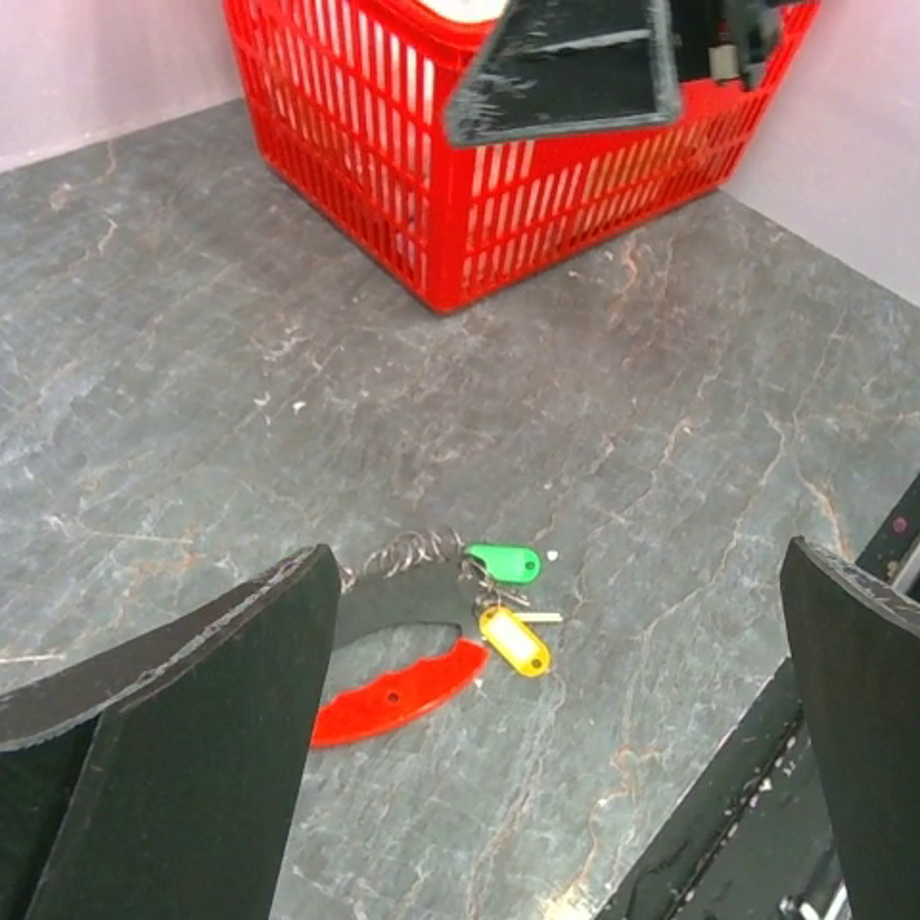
Q: side-to-side offset of the yellow tag at 508,637 from fingertips
A rough figure will do.
A: Close to 0.03 meters to the left.
Q: The distance from the gripper fingertips to the green-tagged key is what? A rough figure will do.
A: It measures 0.36 meters.
Q: How far does the arm still need to advance before the fingertips are even with the yellow tag at 508,637? A rough figure will do.
A: Approx. 0.15 meters.
